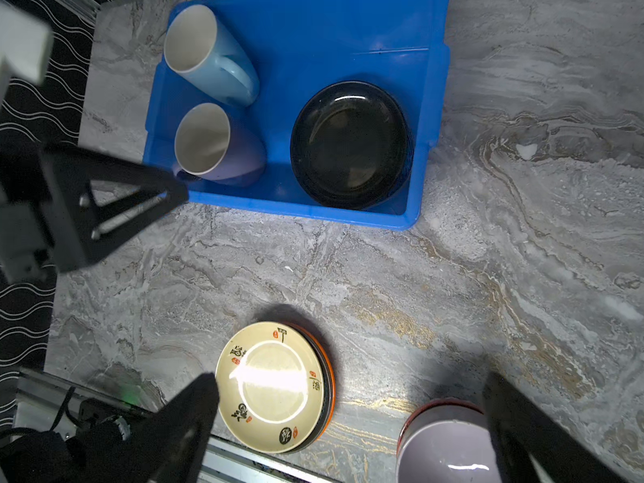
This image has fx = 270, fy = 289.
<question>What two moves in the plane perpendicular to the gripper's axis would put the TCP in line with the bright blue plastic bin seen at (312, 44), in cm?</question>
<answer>Left 4.5 cm, up 14.0 cm.</answer>
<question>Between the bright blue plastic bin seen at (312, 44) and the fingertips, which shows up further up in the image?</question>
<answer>The bright blue plastic bin seen at (312, 44).</answer>
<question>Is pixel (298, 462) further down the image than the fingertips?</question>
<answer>Yes.</answer>
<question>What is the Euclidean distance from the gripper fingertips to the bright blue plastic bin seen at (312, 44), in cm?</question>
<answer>Roughly 42.1 cm.</answer>
